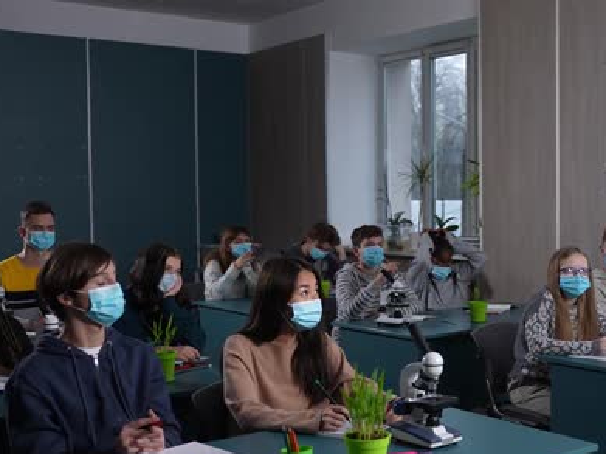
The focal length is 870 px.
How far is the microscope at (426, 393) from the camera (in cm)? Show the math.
Edge pixels: (413, 322), (428, 449)
True size ≈ 31.1 cm
Size in the image = sqrt((428 - 413)^2 + (449 - 322)^2) = 128 px
Depth = focal length * true size / size in the image = 870 * 31.1 / 128 = 211.4 cm
